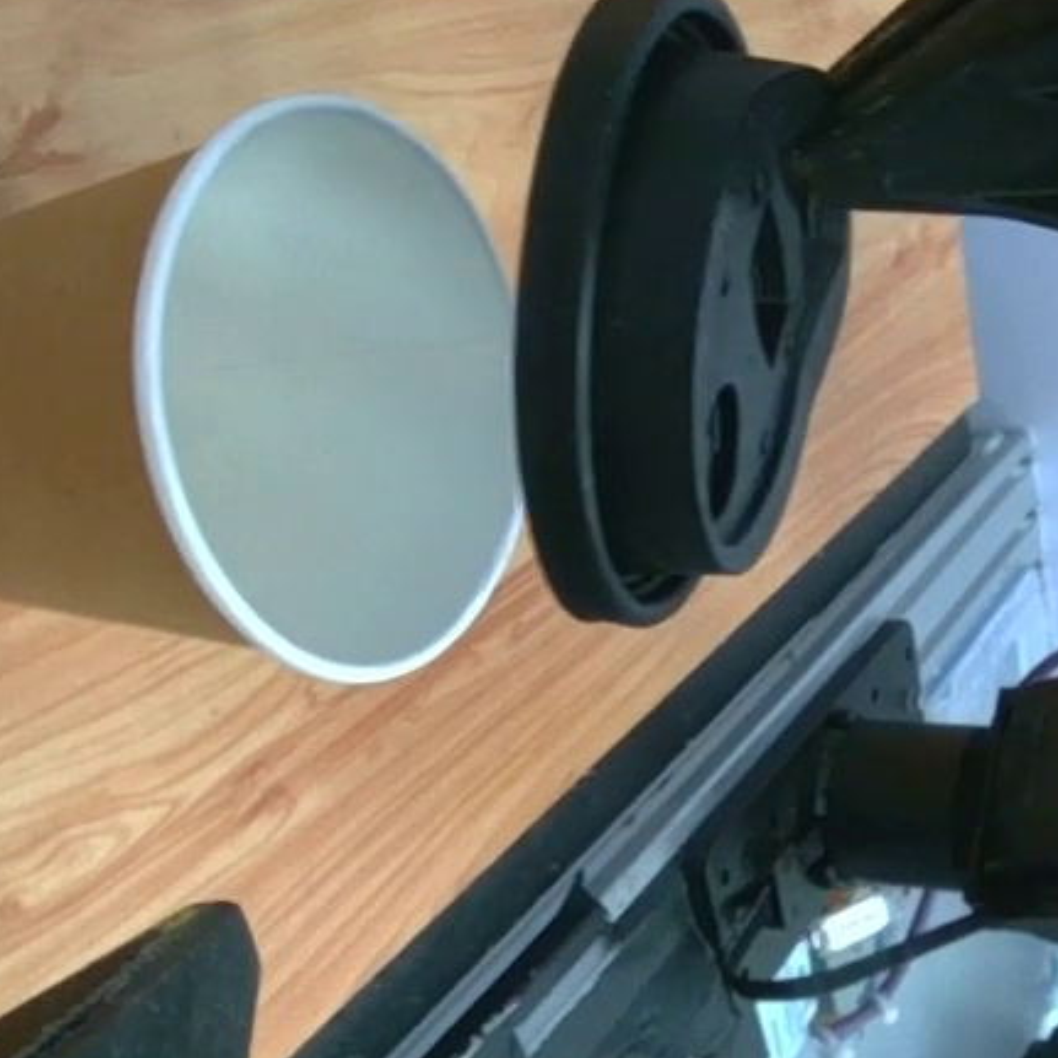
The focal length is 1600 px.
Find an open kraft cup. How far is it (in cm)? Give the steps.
Location: (150, 401)
Opposite edges: (93, 186), (298, 672)
Span in pixels = √((298 − 93)² + (672 − 186)²) = 527 px
Real span ≈ 7.6 cm
Distance = focal length × real span / span in pixels = 1600 × 7.6 / 527 = 23.1 cm
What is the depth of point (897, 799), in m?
0.578
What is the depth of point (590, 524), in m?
0.202
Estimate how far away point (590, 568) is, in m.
0.207
